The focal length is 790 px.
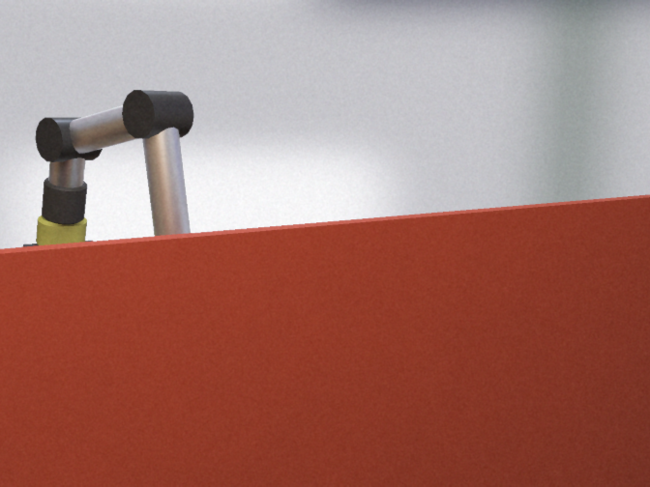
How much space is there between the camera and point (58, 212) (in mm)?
1231

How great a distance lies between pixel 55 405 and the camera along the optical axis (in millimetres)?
579

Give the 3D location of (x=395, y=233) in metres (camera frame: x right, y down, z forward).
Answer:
(0.066, -0.010, 0.736)

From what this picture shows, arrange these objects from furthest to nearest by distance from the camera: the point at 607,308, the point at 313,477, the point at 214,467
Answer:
1. the point at 607,308
2. the point at 313,477
3. the point at 214,467

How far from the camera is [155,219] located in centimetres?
111.7

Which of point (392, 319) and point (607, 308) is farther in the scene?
point (607, 308)

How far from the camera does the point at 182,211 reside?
1119mm

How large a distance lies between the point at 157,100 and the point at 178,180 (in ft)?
0.371

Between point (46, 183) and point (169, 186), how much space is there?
24.3 centimetres

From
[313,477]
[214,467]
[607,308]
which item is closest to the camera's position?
[214,467]

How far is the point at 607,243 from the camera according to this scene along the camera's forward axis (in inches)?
36.30

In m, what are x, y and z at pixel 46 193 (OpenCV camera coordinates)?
(-0.429, -0.077, 1.227)

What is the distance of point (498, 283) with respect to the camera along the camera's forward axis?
0.826 m

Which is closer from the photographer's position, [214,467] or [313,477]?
[214,467]

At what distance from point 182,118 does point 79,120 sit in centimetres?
17.5

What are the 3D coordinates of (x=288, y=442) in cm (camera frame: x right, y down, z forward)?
(-3.2, 17.7, 70.2)

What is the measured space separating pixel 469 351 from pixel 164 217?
0.499 metres

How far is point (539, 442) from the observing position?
90.2 centimetres

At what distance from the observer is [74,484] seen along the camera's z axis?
59.6 cm

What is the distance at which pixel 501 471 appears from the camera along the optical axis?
34.33 inches

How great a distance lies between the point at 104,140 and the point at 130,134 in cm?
5.0

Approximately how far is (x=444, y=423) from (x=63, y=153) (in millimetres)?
709

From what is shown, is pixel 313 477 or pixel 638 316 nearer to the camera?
pixel 313 477
